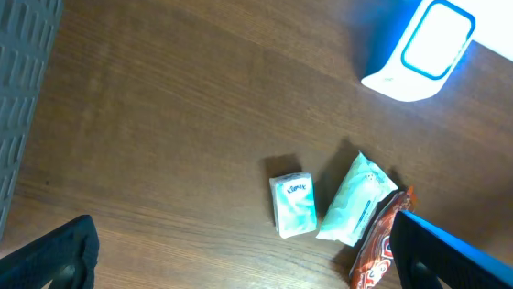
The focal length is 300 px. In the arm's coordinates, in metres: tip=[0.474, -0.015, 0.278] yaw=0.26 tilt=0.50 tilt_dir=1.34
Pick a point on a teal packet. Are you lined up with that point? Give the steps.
Teal packet: at (291, 187)
Spot straight below the gripper: (188, 146)
Error right in the image ≈ 0.127 m
Error up in the image ≈ -0.051 m
Image right, in the arm's axes = (cos(yaw), sin(yaw)) = (cos(0.26), sin(0.26)) = (0.966, 0.257)
Image up, in the arm's axes = (-sin(yaw), cos(yaw)) = (-0.257, 0.966)
Move = error right × image right + error up × image up = 0.127 × (0.966, 0.257) + (-0.051) × (-0.257, 0.966) = (0.136, -0.017) m
New position = tip + move = (0.474, -0.015) + (0.136, -0.017) = (0.610, -0.032) m
Length of the move = √(0.136² + (-0.017)²) = 0.137 m
Lined up (within 0.02 m)? 0.137 ≥ 0.02, so no
